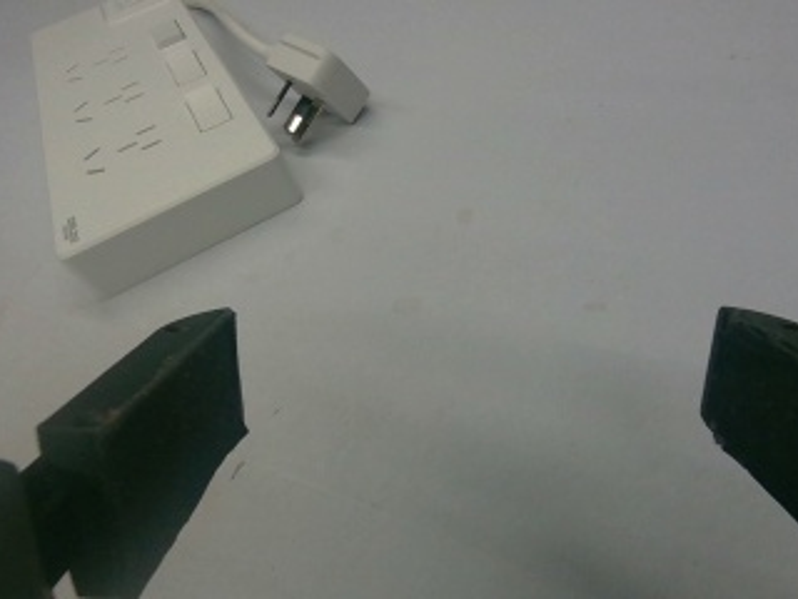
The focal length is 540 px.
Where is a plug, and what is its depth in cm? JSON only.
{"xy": [317, 73], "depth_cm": 21.3}
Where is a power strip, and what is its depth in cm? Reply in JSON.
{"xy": [165, 168], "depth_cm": 20.2}
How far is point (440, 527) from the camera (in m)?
0.128
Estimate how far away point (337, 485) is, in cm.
13.9
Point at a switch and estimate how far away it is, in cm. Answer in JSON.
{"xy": [205, 106], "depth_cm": 22.4}
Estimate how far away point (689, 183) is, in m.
0.180
